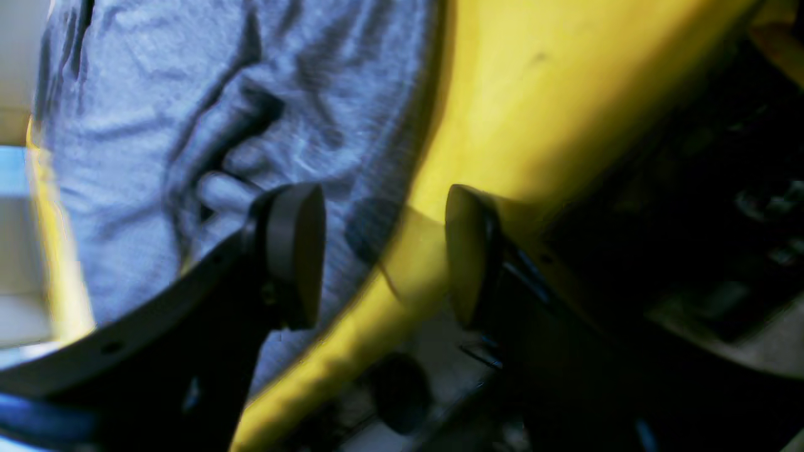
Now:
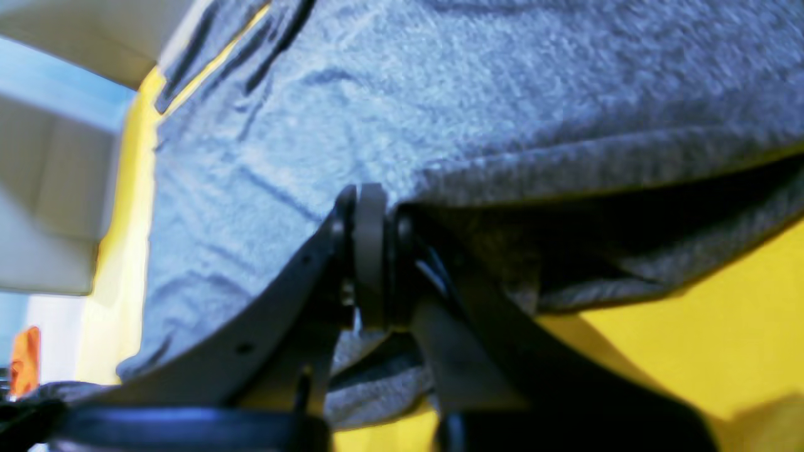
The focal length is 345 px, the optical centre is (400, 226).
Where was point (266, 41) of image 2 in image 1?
[77, 29]
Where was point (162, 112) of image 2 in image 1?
[37, 145]
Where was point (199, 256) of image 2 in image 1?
[84, 224]
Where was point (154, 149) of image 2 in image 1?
[40, 178]
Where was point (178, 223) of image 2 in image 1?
[67, 216]
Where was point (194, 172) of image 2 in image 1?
[66, 169]
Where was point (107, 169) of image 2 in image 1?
[18, 226]
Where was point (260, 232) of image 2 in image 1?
[109, 169]
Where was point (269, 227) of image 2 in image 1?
[113, 160]
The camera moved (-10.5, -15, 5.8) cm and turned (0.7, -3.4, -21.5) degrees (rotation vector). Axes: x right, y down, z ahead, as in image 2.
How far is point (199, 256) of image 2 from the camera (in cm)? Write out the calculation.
Match in image 1: (84, 224)
Lens distortion: small
Without the rotation = (84, 224) rotated by (-0.7, 3.4, 21.5) degrees = (140, 122)
Parallax in y = 122 - 256 = -134 px
Pixels from centre = 122 - 226 = -104 px
Depth = (focal length * move down - pixels from centre * move ahead) / parallax = (345 * (-15) - (-104) * 5.8) / (-134) = (-5175 - (-603.2)) / (-134) = -4571.8 / (-134) = 34.1 cm
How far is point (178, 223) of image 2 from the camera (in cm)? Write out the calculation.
Match in image 1: (67, 216)
Lens distortion: small
Without the rotation = (67, 216) rotated by (-0.7, 3.4, 21.5) degrees = (129, 109)
Parallax in y = 109 - 223 = -114 px
Pixels from centre = 109 - 226 = -117 px
Depth = (focal length * move down - pixels from centre * move ahead) / parallax = (345 * (-15) - (-117) * 5.8) / (-114) = (-5175 - (-678.6)) / (-114) = -4496.4 / (-114) = 39.4 cm
